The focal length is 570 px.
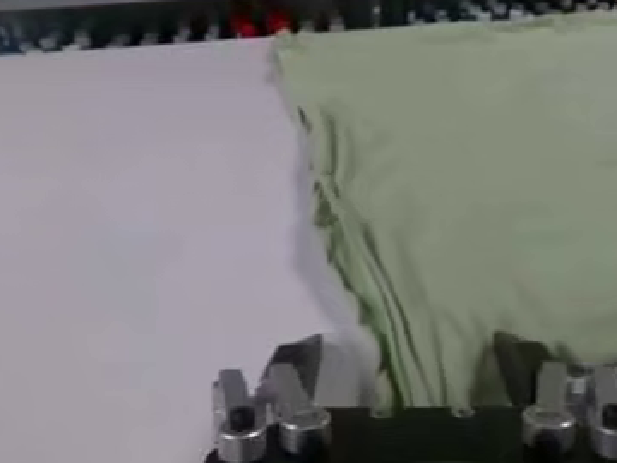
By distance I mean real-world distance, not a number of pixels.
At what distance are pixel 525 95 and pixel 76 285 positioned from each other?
1.154ft

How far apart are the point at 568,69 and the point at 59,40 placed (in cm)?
122.5

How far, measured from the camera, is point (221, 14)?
4.754 ft

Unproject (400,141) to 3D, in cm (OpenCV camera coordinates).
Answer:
(6.5, -6.3, 38.9)

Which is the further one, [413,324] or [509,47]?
[509,47]

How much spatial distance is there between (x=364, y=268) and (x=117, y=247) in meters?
0.142

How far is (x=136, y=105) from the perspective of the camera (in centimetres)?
48.5

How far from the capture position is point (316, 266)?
0.984 feet

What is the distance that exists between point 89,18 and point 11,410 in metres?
1.407

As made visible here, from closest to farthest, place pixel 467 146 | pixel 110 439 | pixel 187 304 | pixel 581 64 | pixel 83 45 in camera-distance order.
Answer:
pixel 110 439 < pixel 187 304 < pixel 467 146 < pixel 581 64 < pixel 83 45

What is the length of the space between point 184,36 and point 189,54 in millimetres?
863

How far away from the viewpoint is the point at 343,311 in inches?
10.70

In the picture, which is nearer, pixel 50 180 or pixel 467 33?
pixel 50 180

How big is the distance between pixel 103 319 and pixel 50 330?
0.024 metres

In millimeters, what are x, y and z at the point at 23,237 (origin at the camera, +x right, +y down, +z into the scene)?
(-163, 3, 347)

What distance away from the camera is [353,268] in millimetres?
286

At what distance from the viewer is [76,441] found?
23.1cm

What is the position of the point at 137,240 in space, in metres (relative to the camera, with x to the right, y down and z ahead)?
(-0.095, 0.005, 0.333)

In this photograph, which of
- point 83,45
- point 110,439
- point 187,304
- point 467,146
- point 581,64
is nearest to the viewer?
point 110,439

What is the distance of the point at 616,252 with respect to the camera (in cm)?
28.0

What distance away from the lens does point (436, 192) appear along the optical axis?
33.6 cm

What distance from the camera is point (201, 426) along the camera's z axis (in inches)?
9.02

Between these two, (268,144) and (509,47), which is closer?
(268,144)
